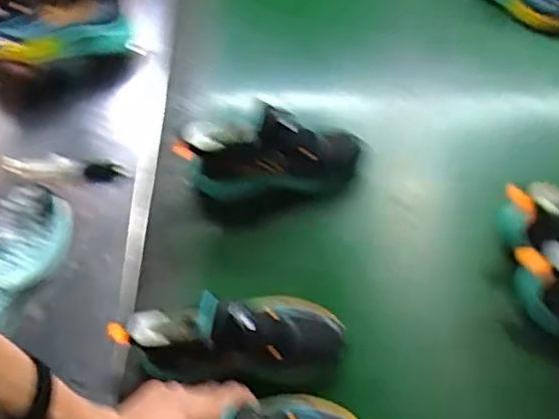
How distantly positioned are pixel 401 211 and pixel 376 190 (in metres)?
0.047

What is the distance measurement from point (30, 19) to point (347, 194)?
1.574 feet

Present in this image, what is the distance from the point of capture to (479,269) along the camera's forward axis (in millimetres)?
784

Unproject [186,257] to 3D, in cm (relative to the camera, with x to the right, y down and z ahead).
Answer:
(-12.0, 6.2, 80.2)

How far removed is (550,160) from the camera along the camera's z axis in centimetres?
115.5

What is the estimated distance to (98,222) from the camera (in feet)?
2.603

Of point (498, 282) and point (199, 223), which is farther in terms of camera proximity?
point (199, 223)

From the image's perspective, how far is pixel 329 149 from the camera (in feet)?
2.652

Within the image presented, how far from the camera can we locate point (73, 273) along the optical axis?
0.767m

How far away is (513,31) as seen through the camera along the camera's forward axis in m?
0.976

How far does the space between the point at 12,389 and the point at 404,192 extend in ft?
1.877

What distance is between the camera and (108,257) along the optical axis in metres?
0.785

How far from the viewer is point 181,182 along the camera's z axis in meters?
0.820

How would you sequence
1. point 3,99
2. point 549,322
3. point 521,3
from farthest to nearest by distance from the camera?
point 3,99 > point 521,3 > point 549,322

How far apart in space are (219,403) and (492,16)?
0.740m

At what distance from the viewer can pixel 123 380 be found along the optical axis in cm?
72.2

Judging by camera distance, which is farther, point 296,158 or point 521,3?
point 521,3

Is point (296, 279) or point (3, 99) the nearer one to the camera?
point (296, 279)

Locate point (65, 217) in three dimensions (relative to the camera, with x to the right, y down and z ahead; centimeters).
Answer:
(-26.5, 1.1, 77.6)

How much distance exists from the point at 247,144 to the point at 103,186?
0.204 m

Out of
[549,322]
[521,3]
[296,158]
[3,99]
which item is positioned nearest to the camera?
[549,322]

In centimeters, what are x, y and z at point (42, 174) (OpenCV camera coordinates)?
(-31.4, -4.7, 83.0)

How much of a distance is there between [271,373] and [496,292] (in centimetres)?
28.7
